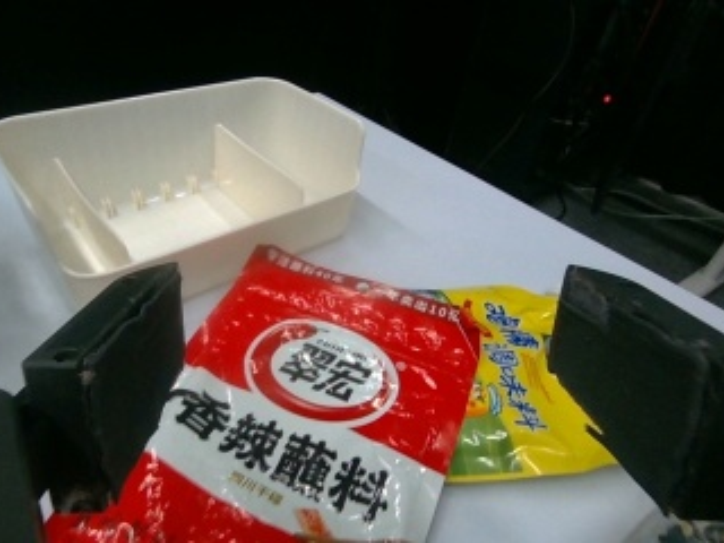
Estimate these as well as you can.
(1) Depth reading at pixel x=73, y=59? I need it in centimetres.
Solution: roughly 94.0cm
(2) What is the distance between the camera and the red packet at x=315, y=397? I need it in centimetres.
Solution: roughly 25.3cm
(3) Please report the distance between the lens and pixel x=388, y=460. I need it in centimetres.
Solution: roughly 23.6cm
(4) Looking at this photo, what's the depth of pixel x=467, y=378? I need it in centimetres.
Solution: roughly 27.5cm
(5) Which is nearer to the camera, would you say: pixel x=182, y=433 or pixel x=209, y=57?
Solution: pixel x=182, y=433
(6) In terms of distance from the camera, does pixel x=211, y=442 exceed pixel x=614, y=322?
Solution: yes
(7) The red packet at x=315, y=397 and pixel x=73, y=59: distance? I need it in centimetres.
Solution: roughly 101.5cm
